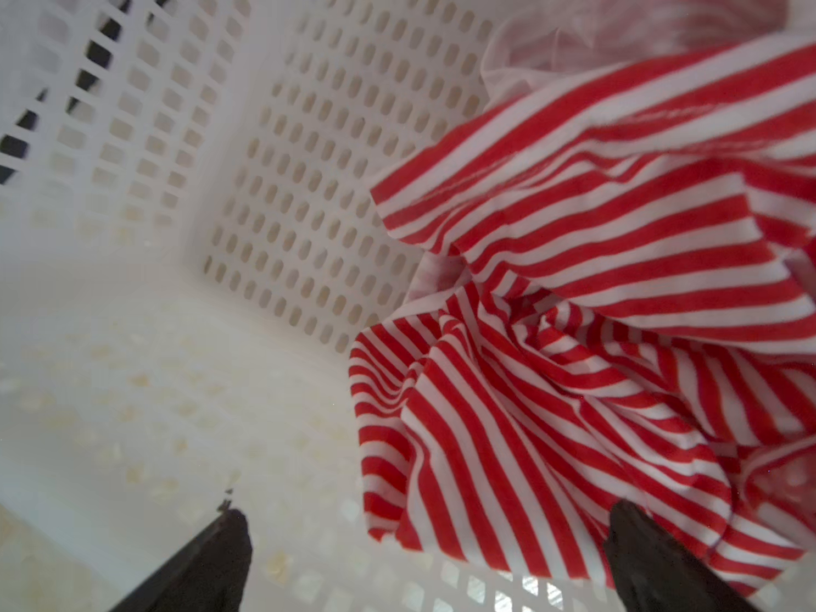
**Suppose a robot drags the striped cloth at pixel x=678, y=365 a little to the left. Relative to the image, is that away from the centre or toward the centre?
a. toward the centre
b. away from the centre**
a

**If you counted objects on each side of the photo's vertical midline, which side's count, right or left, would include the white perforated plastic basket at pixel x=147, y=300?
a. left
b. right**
a

